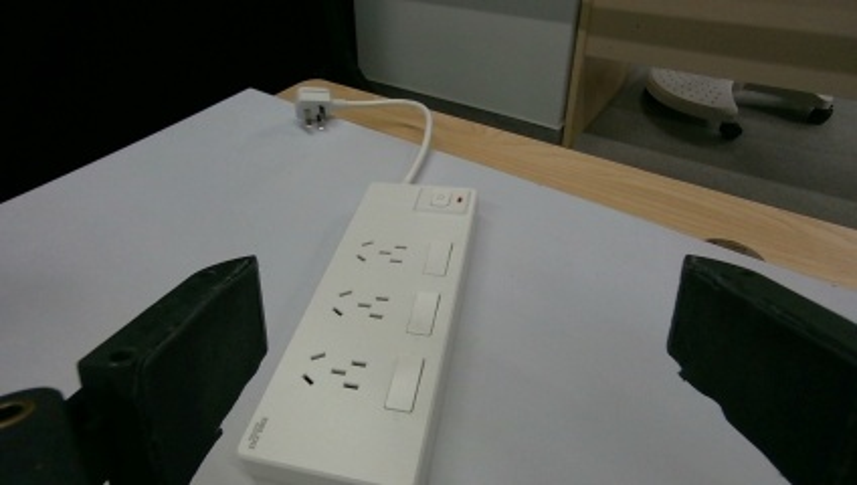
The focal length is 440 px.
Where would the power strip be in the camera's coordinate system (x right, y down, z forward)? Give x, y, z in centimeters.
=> (-4.0, 8.7, 20.2)
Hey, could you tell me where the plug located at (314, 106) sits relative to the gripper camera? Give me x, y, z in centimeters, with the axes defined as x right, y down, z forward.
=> (-11.9, -14.2, 45.9)
